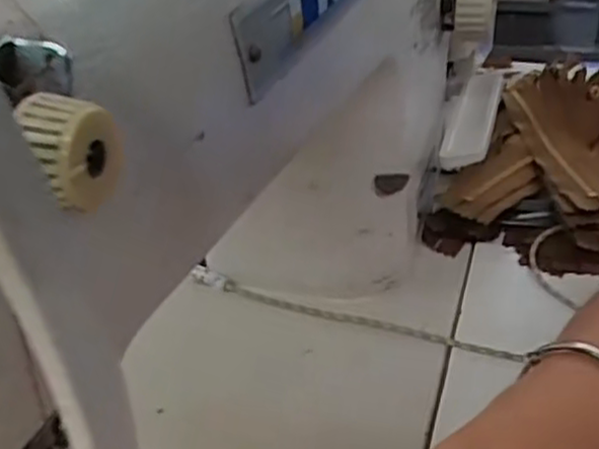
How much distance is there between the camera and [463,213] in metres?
0.427

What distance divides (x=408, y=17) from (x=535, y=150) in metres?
0.196

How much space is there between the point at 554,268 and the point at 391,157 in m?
0.122

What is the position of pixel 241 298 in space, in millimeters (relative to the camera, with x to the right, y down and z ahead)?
(-31, 40, 410)

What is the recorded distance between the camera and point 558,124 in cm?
51.2

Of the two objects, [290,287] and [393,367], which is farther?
[290,287]

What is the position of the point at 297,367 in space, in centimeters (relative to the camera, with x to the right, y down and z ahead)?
(-0.1, 6.8, 36.5)

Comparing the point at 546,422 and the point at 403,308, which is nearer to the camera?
the point at 546,422

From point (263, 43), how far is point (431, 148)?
0.274 meters

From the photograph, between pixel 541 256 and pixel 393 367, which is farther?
pixel 541 256

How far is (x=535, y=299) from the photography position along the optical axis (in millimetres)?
395

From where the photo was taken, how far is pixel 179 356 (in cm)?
37.0

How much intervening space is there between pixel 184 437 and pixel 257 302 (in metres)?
0.097

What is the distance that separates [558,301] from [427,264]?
0.074 m

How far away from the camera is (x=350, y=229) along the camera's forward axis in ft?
1.239

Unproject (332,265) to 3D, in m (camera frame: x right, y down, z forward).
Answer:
(0.017, 0.021, 0.393)

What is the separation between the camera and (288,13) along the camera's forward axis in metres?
0.210

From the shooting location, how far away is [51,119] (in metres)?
0.101

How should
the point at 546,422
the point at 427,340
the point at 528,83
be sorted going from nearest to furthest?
the point at 546,422 → the point at 427,340 → the point at 528,83

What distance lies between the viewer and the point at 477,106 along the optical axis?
445 millimetres

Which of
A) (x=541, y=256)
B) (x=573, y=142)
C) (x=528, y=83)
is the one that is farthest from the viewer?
(x=528, y=83)

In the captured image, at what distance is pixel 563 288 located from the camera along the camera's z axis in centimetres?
39.7

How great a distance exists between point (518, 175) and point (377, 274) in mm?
129
